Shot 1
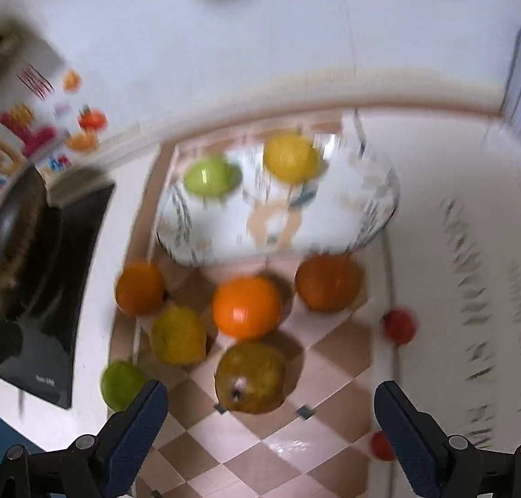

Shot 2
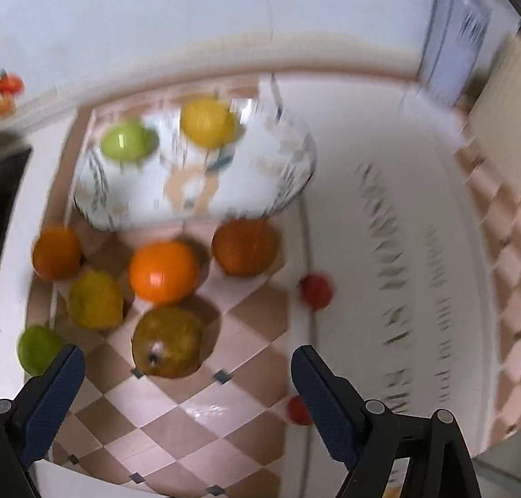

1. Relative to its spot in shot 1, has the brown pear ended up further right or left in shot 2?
Left
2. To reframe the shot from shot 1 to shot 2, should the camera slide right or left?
Right
